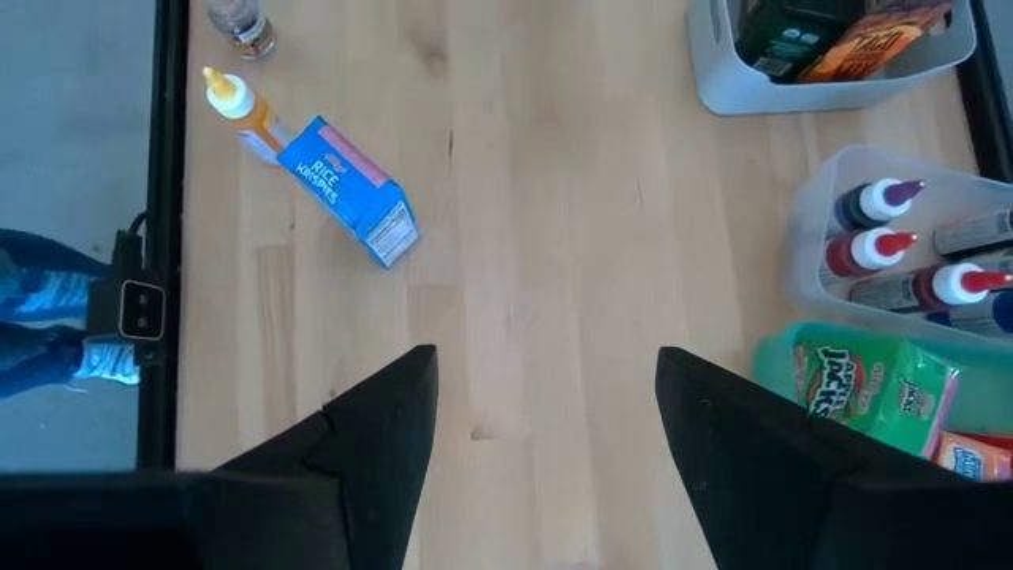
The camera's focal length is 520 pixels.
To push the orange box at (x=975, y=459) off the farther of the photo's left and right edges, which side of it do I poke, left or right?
right

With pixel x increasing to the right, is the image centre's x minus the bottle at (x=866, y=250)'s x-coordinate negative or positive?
negative

